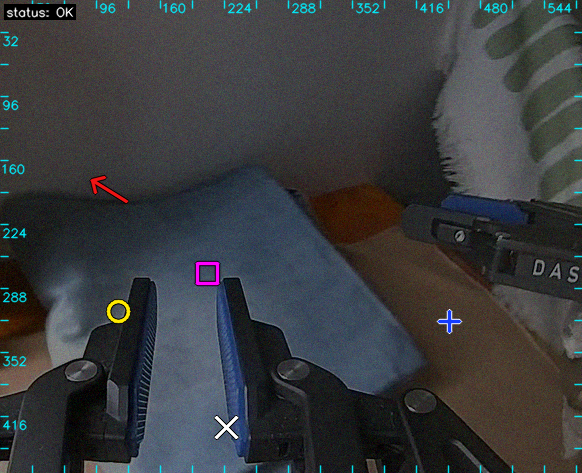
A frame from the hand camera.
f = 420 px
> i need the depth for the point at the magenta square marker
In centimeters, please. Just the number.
31.2
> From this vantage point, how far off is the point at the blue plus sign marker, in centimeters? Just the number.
39.5
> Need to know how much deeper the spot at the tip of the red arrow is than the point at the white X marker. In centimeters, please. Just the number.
7.2
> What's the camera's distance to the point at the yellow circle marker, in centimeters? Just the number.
26.7
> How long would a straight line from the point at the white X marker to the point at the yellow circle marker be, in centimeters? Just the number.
11.0
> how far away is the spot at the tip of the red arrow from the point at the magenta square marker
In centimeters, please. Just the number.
11.7
